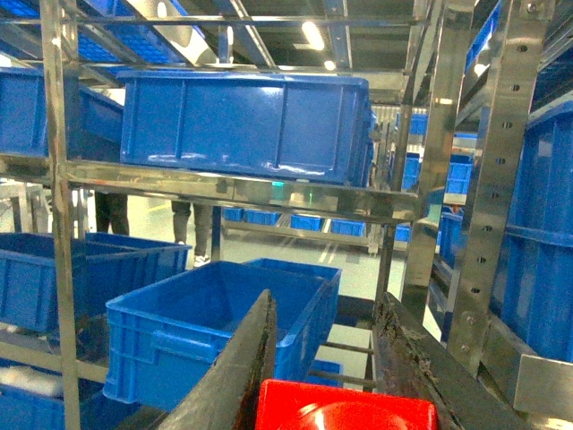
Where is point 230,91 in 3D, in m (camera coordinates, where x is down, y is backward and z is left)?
(-0.240, -0.647, 0.111)

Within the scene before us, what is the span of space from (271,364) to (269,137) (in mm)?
560

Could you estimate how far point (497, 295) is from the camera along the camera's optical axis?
61.9 cm

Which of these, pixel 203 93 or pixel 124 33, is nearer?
pixel 203 93

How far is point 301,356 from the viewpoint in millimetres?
645

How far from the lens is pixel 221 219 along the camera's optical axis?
1.42 m

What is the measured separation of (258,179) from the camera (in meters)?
0.59

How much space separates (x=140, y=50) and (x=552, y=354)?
1302 mm

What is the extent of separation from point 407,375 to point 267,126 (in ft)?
1.97

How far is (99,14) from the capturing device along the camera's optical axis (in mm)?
961

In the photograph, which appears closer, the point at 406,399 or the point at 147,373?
the point at 406,399

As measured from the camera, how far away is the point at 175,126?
67.9 centimetres

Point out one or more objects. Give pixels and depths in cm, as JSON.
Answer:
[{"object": "red block", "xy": [346, 414], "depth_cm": 5.8}, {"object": "shelf", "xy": [241, 187], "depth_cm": 59.0}]

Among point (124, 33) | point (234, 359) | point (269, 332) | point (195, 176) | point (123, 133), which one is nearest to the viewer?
point (234, 359)

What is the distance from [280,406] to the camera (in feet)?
0.21

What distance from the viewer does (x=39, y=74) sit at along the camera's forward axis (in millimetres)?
762

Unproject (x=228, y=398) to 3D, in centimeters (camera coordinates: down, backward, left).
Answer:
(3.1, -6.3, 1.1)

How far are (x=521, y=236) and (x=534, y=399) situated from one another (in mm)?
219
